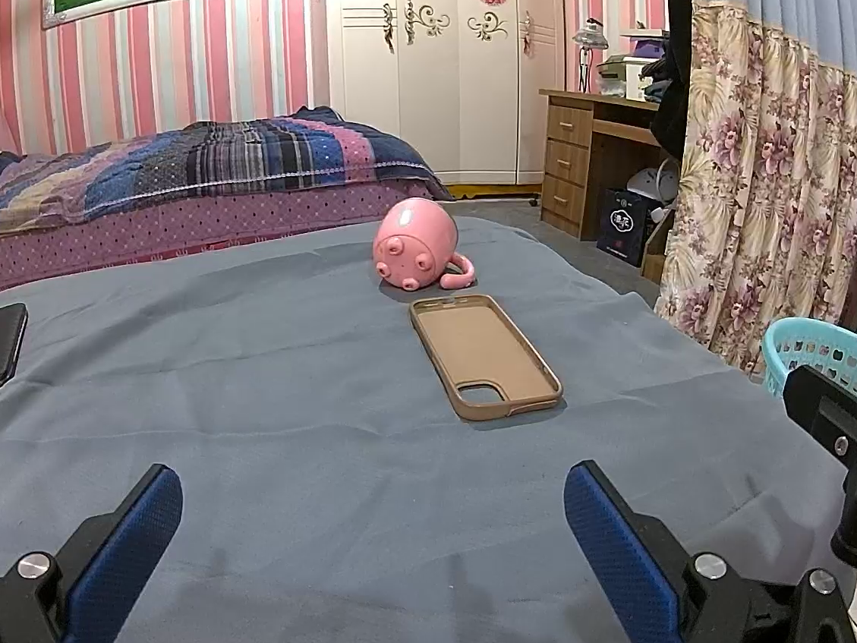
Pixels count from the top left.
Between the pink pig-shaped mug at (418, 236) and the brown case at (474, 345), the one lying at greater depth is the pink pig-shaped mug.
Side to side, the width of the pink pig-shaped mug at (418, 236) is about 3.2 inches.
